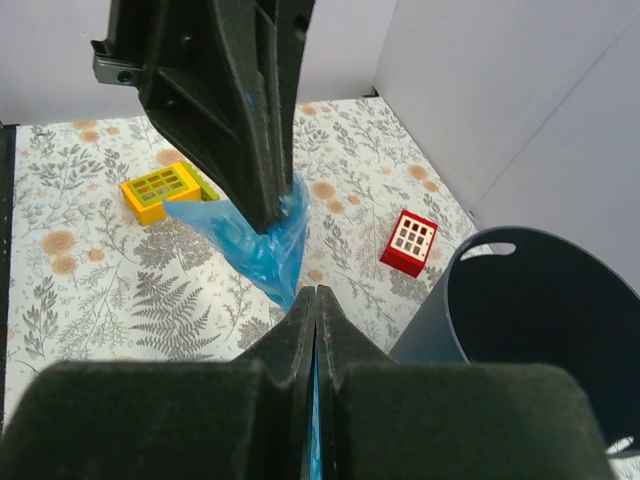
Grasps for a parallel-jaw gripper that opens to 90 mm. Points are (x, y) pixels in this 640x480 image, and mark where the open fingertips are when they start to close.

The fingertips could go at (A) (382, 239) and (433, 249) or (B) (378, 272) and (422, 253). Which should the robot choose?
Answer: A

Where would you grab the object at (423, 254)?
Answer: [[383, 235], [431, 257]]

